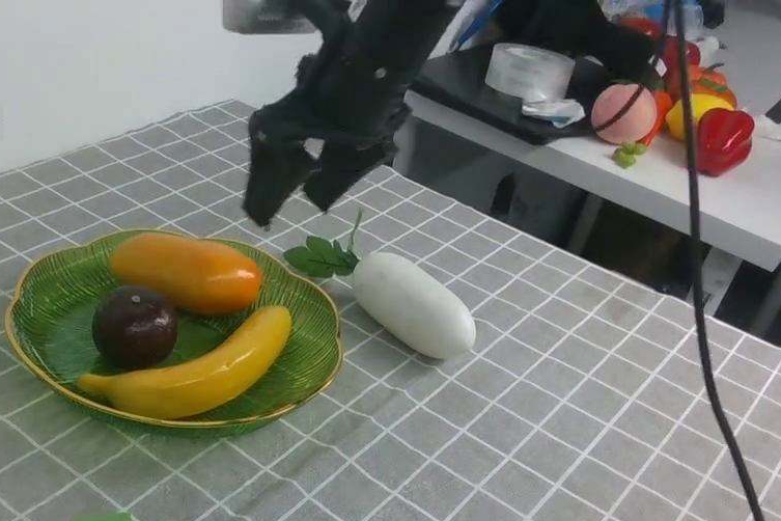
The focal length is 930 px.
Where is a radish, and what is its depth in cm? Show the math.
Position in the image: (406, 299)
Edges: (369, 314), (406, 259)
Size in pixels = sqrt((406 - 369)**2 + (314 - 259)**2) = 66 px
True size ~ 5.5 cm
Distance = focal length * true size / size in pixels = 930 * 5.5 / 66 = 77.5 cm
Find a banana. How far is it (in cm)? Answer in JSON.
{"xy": [170, 392], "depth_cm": 62.3}
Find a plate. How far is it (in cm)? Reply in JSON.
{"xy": [64, 286], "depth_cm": 72.6}
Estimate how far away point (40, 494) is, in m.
0.590
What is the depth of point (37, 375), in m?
0.622
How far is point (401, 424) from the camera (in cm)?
70.3
